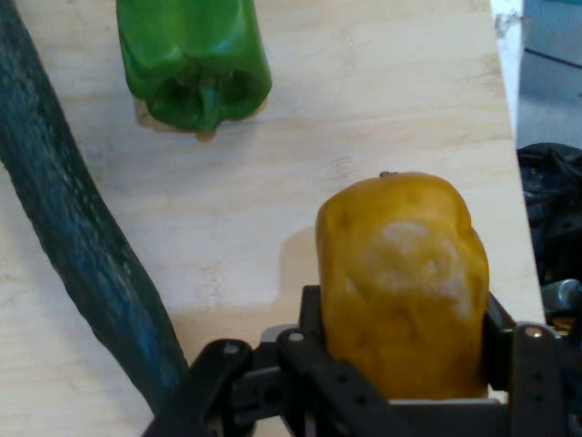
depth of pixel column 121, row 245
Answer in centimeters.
about 25.5 cm

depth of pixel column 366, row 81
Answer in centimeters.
about 29.1 cm

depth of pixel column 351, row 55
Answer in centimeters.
about 29.3 cm

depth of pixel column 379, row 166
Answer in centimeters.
about 28.3 cm

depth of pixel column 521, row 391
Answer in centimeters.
about 10.7 cm

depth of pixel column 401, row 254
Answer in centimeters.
about 14.2 cm

